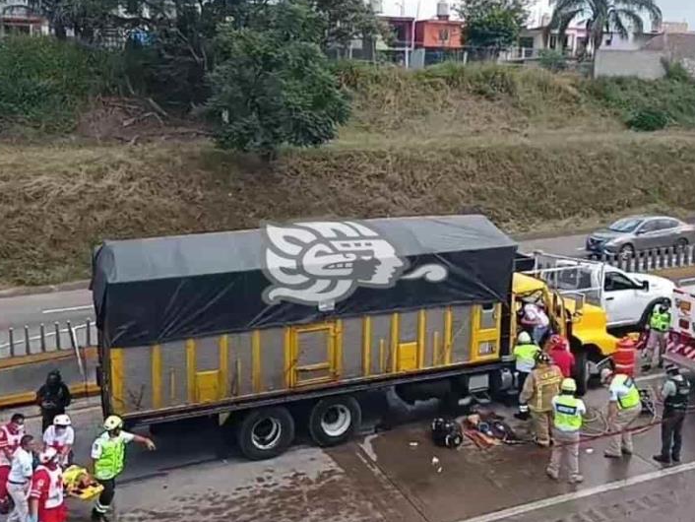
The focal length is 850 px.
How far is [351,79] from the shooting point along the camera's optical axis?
38.6 m

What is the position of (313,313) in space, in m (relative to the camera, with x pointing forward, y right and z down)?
(11.75, -0.47, 0.73)

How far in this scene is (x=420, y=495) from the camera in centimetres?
1082

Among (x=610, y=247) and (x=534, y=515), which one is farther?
(x=610, y=247)

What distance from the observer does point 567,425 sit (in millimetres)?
11180

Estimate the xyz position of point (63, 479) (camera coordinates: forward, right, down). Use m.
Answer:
(9.79, -3.25, 2.50)

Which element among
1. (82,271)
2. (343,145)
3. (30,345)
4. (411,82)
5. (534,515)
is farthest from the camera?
(411,82)

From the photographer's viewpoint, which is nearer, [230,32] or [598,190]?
[230,32]

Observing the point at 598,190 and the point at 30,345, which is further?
the point at 598,190

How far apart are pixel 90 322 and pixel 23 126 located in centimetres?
1669

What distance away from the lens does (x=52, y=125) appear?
31.8m

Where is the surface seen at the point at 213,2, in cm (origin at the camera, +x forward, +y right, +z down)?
(3084, -486, -934)

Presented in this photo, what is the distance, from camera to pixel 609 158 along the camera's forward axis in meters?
35.9

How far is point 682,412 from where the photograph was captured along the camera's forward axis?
11483 mm

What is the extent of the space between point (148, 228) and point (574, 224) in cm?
1603

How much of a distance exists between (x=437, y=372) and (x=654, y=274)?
467 inches

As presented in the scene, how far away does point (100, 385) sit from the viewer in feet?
39.3

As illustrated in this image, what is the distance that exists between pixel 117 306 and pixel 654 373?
975 cm

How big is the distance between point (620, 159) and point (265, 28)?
1692 centimetres

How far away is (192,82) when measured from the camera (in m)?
33.8

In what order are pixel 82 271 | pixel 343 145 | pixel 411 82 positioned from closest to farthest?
pixel 82 271 → pixel 343 145 → pixel 411 82

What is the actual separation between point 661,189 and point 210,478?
29.0m

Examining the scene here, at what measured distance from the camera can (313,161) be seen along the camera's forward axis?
100ft
